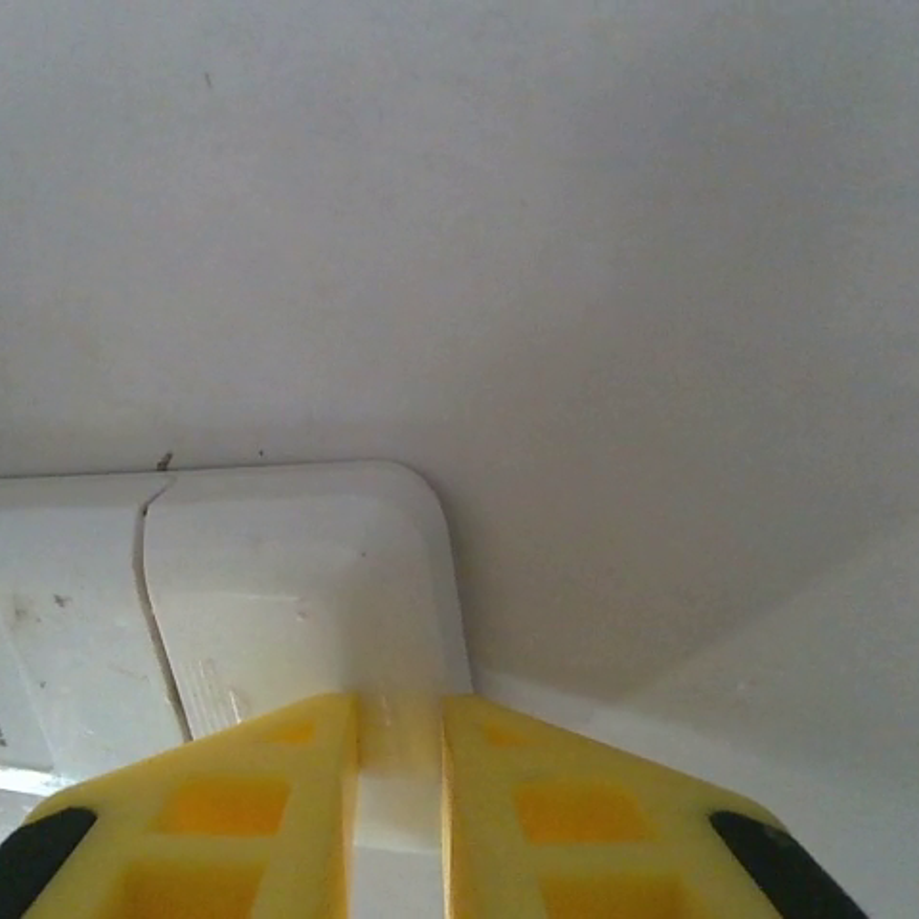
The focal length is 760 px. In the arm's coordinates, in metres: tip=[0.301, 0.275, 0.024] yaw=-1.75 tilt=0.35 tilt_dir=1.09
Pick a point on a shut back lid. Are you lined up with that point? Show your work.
Shut back lid: at (288, 575)
Going straight down, the gripper lands at: (399, 728)
Offset right in the picture ~ -0.014 m
Offset up in the picture ~ 0.019 m
Picture right, in the arm's axes = (cos(yaw), sin(yaw)) = (cos(-1.75), sin(-1.75)) = (-0.178, -0.984)
Picture up, in the arm's axes = (-sin(yaw), cos(yaw)) = (0.984, -0.178)
Move = offset right * picture right + offset up * picture up = -0.014 * (-0.178, -0.984) + 0.019 * (0.984, -0.178) = (0.021, 0.010) m
Goal = tip + move = (0.301, 0.275) + (0.021, 0.010) = (0.322, 0.285) m
Length of the move = sqrt(0.021**2 + 0.010**2) = 0.023 m
Lined up (within 0.02 m)? 0.023 >= 0.02, so no
